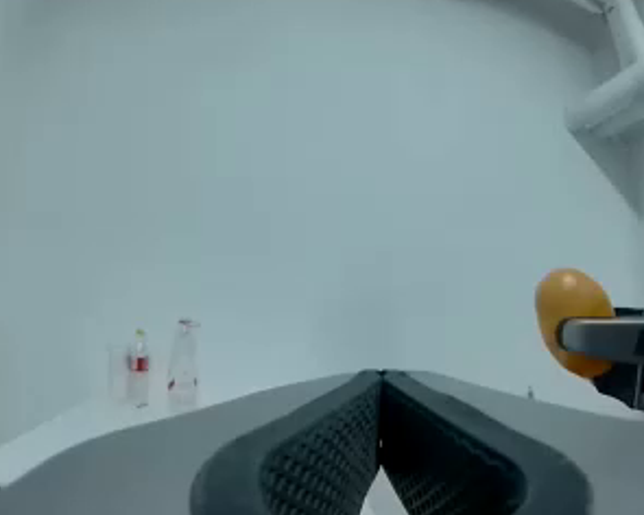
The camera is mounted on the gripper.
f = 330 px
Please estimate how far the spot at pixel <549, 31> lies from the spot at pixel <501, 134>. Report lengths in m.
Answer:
0.94
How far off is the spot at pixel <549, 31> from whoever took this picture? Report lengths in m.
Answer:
1.38
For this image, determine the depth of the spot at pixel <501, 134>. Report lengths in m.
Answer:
1.27
